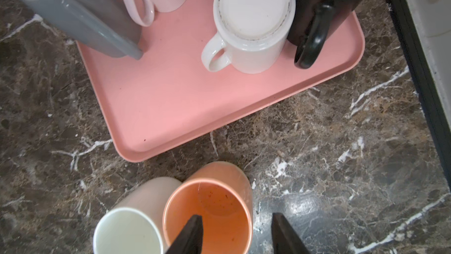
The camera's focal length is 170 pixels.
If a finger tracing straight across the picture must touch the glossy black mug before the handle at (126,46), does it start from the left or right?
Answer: right
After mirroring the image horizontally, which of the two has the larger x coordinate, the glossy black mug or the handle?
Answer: the handle
